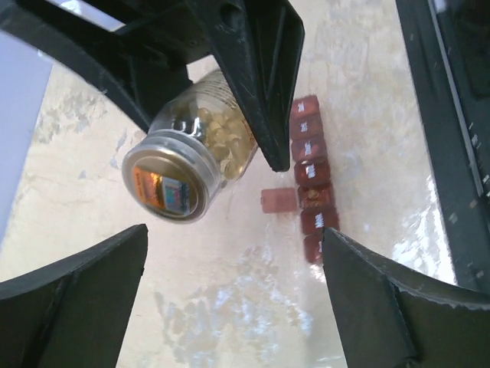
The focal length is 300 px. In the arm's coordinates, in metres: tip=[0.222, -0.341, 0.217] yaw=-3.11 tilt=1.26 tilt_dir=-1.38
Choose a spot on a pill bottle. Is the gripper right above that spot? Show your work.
Pill bottle: pixel (195, 146)
Where the gripper would land: (233, 235)
Gap right in the image: about 0.007 m (measured parallel to the ground, though from here the point appears left of the landing spot)
Gap up in the image: about 0.025 m
Image right, in the arm's axes = (cos(yaw), sin(yaw)) = (cos(-3.11), sin(-3.11)) = (-1.000, -0.032)
Image up, in the arm's axes = (-sin(yaw), cos(yaw)) = (0.032, -1.000)
Move = gap right * image right + gap up * image up = 0.007 * (-1.000, -0.032) + 0.025 * (0.032, -1.000) = (-0.006, -0.025) m
Goal = tip + move = (0.222, -0.341) + (-0.006, -0.025) = (0.216, -0.366) m
Length of the move = sqrt((-0.006)^2 + (-0.025)^2) = 0.026 m
Lined up (within 0.02 m)? 0.026 >= 0.02, so no
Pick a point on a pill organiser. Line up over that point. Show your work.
Pill organiser: pixel (314, 180)
Where the gripper would land: (233, 235)
Gap right in the image: about 0.005 m
Gap up in the image: about 0.096 m
Image right, in the arm's axes = (cos(yaw), sin(yaw)) = (cos(-3.11), sin(-3.11)) = (-1.000, -0.032)
Image up, in the arm's axes = (-sin(yaw), cos(yaw)) = (0.032, -1.000)
Move = gap right * image right + gap up * image up = 0.005 * (-1.000, -0.032) + 0.096 * (0.032, -1.000) = (-0.002, -0.096) m
Goal = tip + move = (0.222, -0.341) + (-0.002, -0.096) = (0.220, -0.437) m
Length of the move = sqrt((-0.002)^2 + (-0.096)^2) = 0.096 m
Lined up before moving (within 0.02 m)? 0.096 >= 0.02, so no
